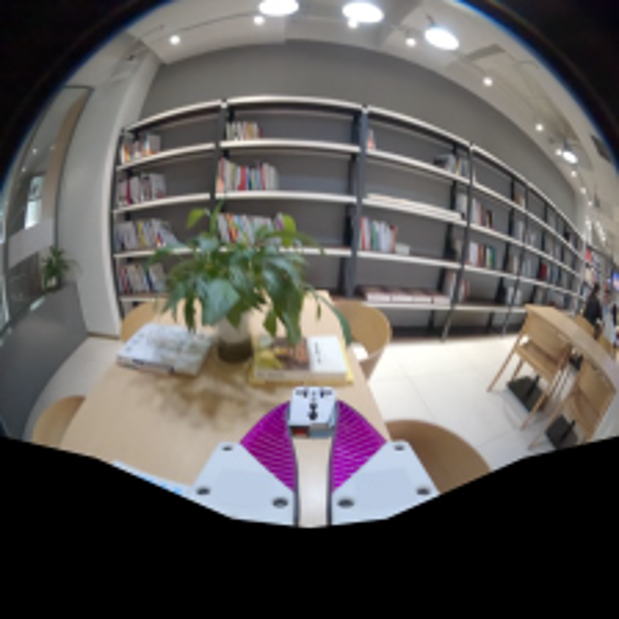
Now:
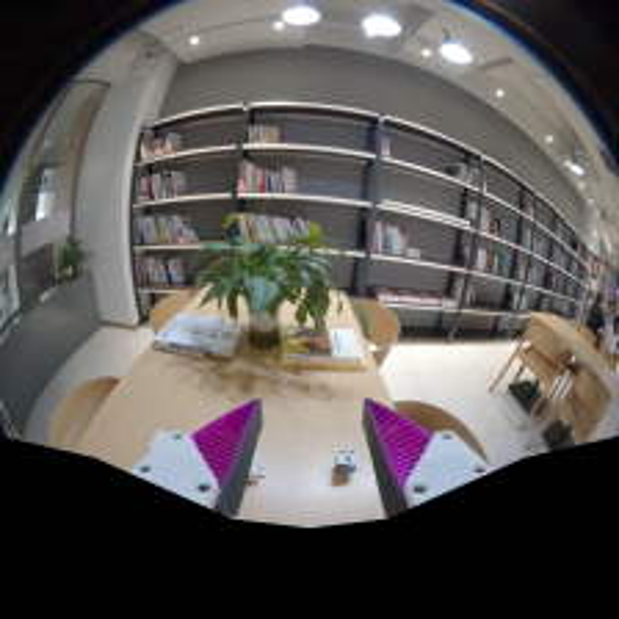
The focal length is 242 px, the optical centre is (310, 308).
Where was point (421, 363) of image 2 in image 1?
[415, 364]
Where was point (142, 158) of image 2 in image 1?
[121, 162]
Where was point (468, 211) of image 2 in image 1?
[458, 203]
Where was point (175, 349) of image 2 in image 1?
[139, 365]
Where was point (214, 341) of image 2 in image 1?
[178, 356]
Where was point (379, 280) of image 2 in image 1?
[368, 279]
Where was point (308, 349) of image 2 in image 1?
[282, 363]
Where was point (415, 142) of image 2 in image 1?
[401, 134]
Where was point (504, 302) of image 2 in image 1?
[498, 297]
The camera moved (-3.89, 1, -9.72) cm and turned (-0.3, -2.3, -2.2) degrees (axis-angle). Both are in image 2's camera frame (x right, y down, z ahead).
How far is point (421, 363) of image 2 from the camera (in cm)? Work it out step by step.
In image 1: (415, 364)
Lens distortion: too large to triangulate
Depth by eye ~ 192.1 cm
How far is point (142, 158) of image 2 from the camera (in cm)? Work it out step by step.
In image 1: (121, 162)
Lens distortion: too large to triangulate
Depth by eye ~ 146.8 cm
